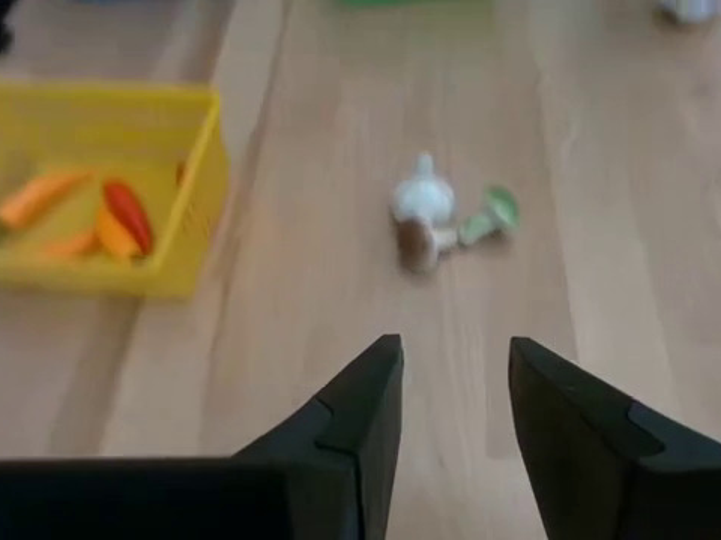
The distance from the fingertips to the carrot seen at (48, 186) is 306mm.
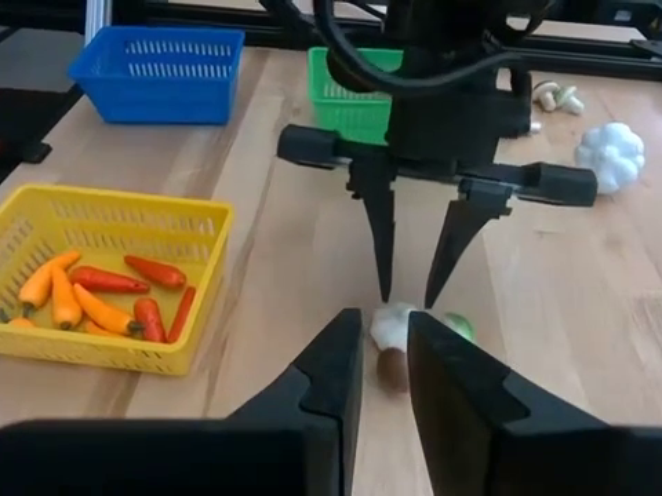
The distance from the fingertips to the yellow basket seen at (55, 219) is 301mm.
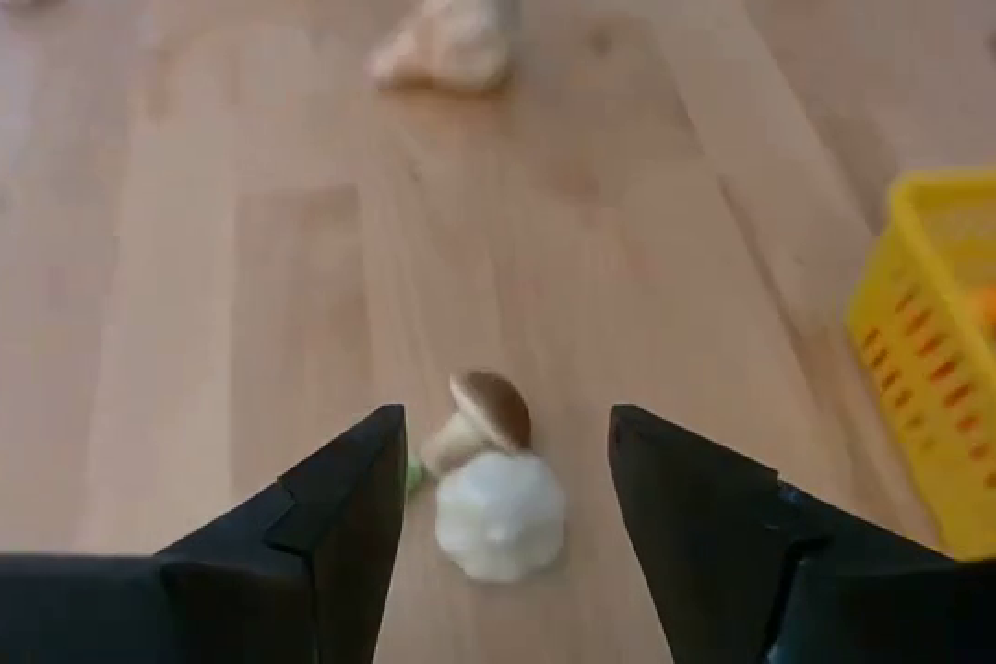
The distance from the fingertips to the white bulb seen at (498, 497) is 49mm.
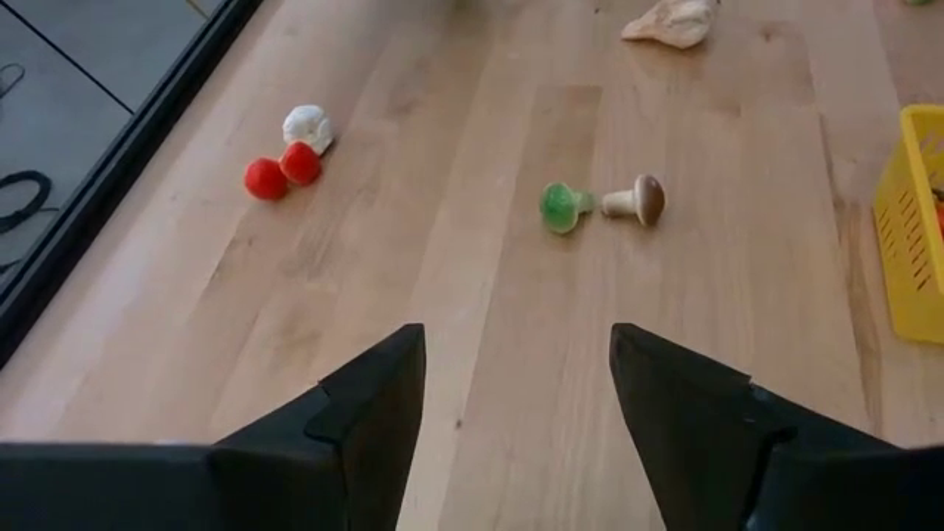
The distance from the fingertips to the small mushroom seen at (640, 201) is 193mm.
